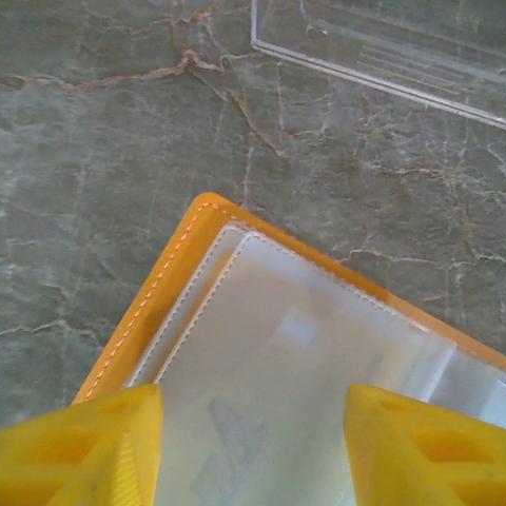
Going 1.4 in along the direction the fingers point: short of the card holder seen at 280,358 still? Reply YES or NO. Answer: NO
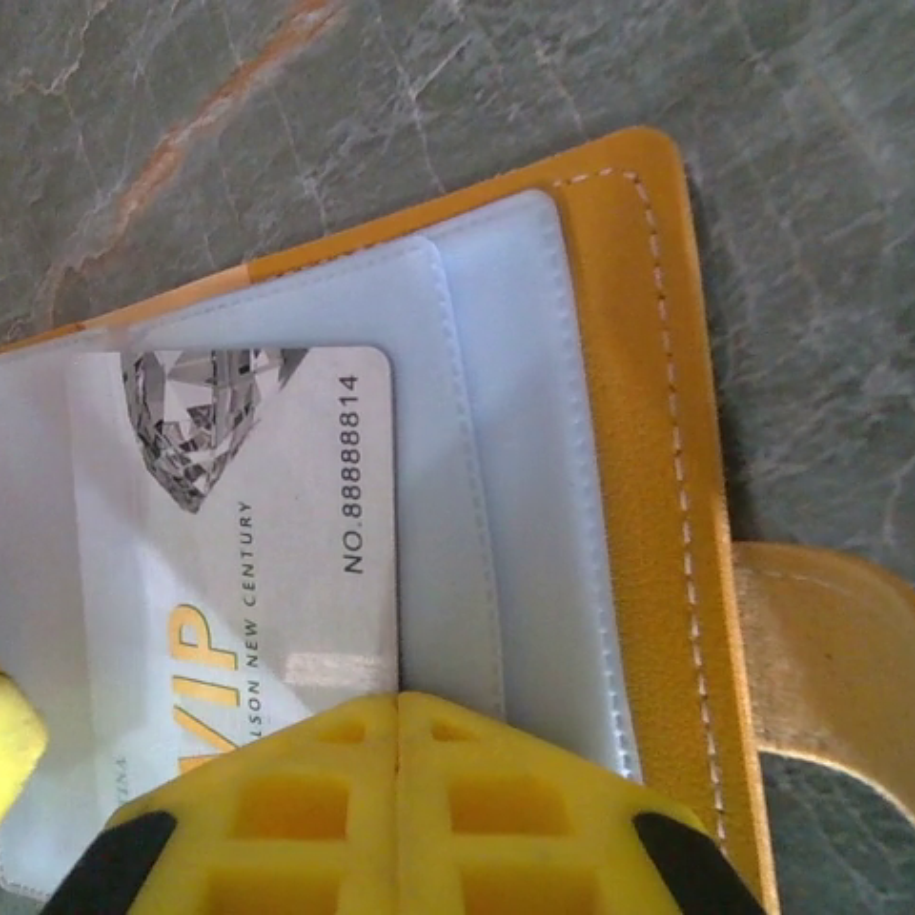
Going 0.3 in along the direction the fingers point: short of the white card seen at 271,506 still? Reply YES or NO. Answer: YES
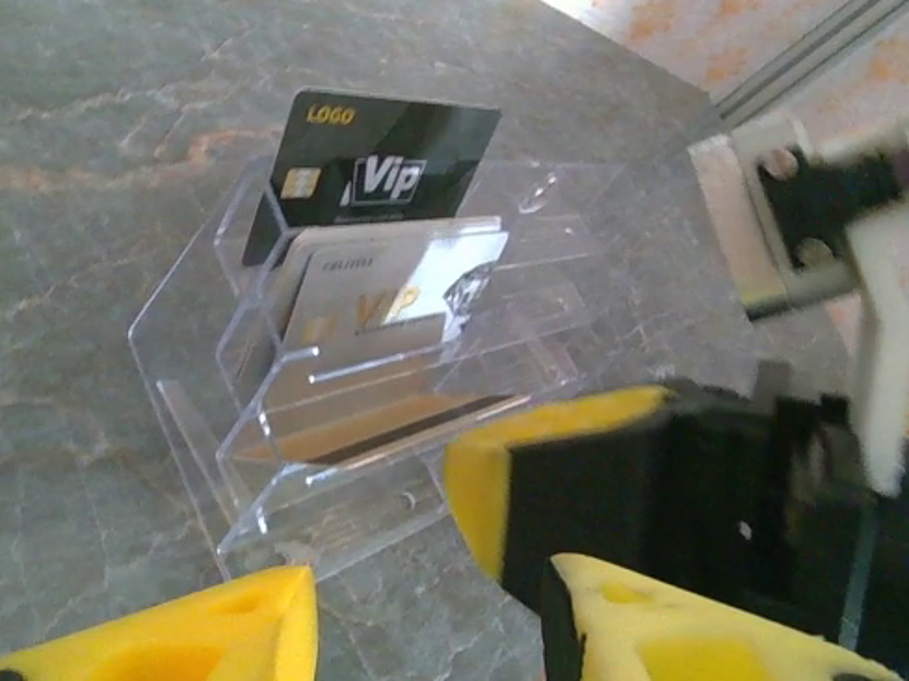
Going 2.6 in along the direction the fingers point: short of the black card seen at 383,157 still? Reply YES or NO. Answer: YES
